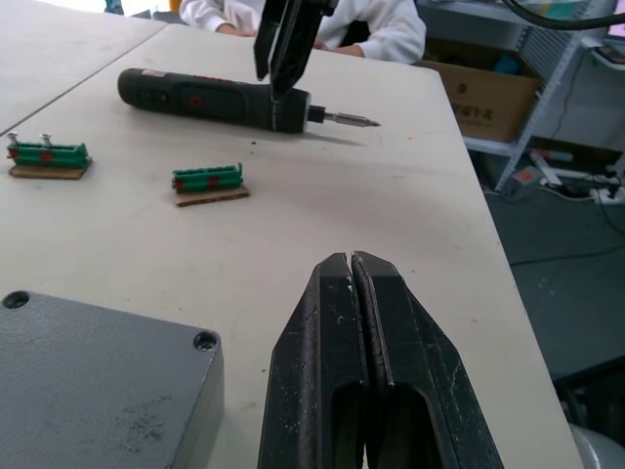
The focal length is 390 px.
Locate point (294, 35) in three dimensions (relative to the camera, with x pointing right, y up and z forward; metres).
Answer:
(-0.014, 0.147, 0.284)

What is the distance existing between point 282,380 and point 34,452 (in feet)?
0.29

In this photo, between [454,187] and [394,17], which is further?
[394,17]

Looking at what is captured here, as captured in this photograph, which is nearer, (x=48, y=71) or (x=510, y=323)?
(x=510, y=323)

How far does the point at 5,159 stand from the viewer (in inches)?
11.03

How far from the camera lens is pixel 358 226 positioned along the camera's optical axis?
0.904 ft

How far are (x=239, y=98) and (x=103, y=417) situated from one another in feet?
0.96

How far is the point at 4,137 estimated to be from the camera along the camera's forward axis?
0.30 meters

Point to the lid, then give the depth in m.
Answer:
(88, 371), 0.119 m

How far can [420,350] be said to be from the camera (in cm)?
6.3

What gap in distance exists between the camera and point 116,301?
0.20 m

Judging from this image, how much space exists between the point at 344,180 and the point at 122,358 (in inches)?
8.95

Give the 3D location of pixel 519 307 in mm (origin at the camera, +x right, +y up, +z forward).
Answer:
(129, -46, 239)

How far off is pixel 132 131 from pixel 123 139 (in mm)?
14

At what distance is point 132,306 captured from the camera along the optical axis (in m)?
0.20

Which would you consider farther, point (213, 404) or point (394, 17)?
point (394, 17)

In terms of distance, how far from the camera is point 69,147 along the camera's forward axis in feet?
0.89

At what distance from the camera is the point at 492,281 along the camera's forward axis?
25.2 cm
